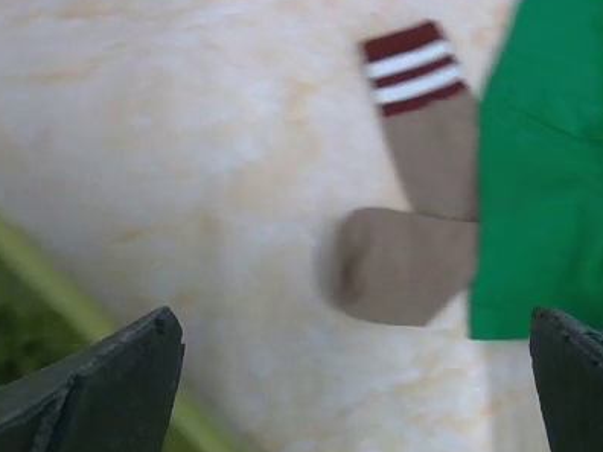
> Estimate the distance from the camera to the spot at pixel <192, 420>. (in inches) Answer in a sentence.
The spot at pixel <192, 420> appears at a camera distance of 9.2 inches.
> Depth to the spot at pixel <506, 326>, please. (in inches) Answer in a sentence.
The spot at pixel <506, 326> has a depth from the camera of 15.4 inches.
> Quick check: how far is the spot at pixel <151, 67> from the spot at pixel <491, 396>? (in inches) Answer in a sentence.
The actual distance between the spot at pixel <151, 67> and the spot at pixel <491, 396> is close to 13.3 inches.
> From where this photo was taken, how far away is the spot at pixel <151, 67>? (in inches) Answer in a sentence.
The picture puts the spot at pixel <151, 67> at a depth of 17.9 inches.
